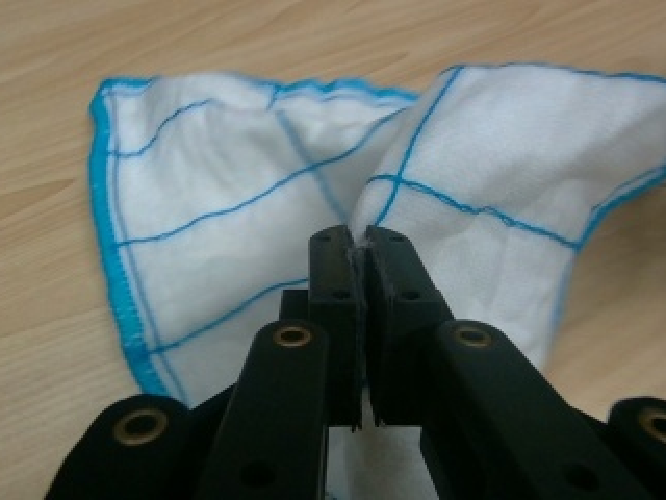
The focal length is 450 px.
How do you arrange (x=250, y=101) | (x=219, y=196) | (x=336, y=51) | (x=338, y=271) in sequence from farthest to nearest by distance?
(x=336, y=51) > (x=250, y=101) > (x=219, y=196) > (x=338, y=271)

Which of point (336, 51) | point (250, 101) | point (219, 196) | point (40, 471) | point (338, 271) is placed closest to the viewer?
point (338, 271)

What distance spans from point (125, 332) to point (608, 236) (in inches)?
7.66

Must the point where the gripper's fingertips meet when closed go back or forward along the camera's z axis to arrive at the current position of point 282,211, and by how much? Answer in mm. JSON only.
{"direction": "forward", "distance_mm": 58}

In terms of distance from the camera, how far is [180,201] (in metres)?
0.181

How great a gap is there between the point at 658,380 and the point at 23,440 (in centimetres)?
21.4

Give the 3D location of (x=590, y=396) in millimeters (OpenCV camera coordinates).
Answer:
(88, 51, 158)

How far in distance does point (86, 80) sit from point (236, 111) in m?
0.087

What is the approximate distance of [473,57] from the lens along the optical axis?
0.807ft

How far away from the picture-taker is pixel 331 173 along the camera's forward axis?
0.172 metres

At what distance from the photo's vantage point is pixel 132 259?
0.168 m

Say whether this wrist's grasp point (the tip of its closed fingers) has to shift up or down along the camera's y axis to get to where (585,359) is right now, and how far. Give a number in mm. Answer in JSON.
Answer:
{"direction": "down", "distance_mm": 32}

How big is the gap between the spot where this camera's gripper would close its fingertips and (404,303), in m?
0.038

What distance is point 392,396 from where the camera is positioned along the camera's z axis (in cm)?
7.9

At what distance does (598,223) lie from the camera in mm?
194

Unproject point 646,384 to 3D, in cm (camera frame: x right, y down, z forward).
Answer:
(11.0, 4.7, 16.2)

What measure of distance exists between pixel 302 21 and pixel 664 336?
0.745ft

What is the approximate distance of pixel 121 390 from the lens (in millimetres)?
147

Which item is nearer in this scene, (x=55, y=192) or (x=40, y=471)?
(x=40, y=471)

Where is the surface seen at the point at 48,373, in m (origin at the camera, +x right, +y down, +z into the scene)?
(-0.096, 0.042, 0.148)

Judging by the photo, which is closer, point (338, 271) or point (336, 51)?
point (338, 271)

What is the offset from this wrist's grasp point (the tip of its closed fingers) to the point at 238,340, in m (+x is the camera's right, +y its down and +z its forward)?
(-0.038, 0.024, 0.042)

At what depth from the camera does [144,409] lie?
60 mm

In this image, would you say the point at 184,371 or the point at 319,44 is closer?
the point at 184,371

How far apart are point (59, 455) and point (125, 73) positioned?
17.6cm

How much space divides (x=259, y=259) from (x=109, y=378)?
0.065 m

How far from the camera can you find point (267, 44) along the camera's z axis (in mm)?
240
